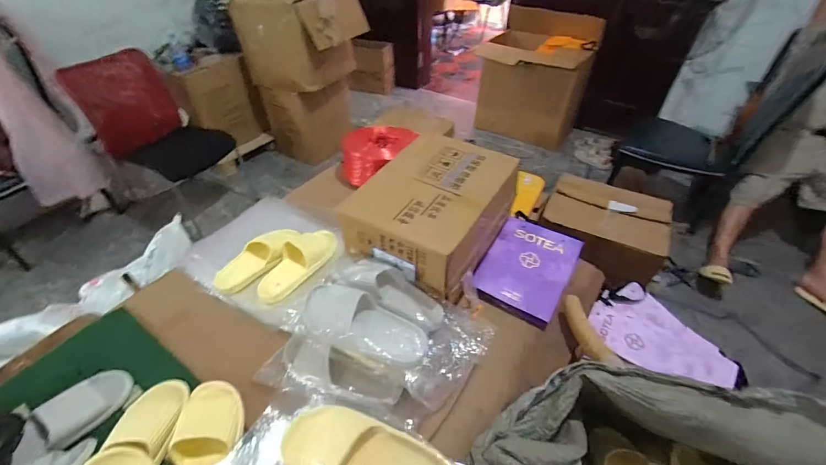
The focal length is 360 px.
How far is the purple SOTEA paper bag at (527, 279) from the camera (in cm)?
96.9
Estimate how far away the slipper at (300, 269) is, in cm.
93.5
